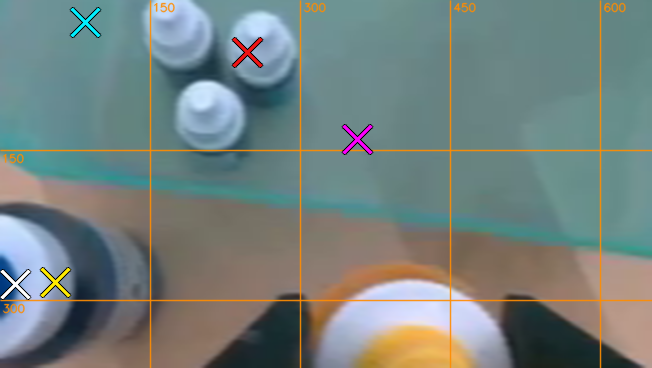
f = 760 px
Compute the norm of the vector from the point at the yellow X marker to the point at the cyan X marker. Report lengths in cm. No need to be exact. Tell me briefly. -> Looks like 13 cm.
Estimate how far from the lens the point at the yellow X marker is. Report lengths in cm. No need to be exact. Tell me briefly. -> I'd estimate 14 cm.
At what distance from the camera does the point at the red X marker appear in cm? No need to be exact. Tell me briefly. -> It's roughly 20 cm from the lens.
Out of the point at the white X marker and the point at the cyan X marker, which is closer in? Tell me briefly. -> The point at the white X marker is the nearer one.
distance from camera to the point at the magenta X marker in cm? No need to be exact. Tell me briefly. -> The camera is 24 cm from the point at the magenta X marker.
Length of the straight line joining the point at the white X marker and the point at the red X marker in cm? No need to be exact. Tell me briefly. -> Just about 9 cm.
